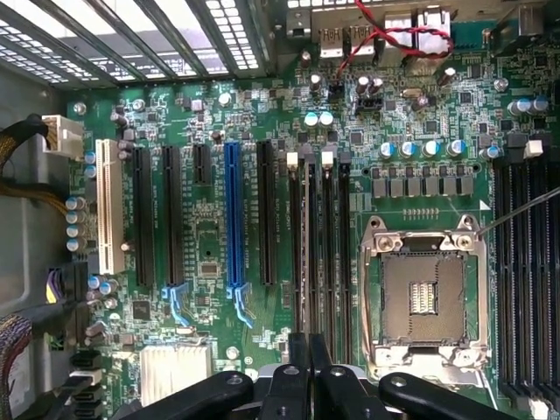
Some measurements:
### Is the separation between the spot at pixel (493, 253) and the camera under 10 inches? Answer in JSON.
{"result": true}

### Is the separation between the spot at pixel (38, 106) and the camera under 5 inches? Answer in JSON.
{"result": false}

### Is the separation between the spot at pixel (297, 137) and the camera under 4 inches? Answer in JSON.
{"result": false}

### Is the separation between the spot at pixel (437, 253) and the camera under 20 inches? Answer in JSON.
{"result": true}

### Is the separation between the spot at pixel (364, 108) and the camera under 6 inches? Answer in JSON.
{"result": false}

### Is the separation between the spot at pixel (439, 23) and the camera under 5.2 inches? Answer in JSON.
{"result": false}

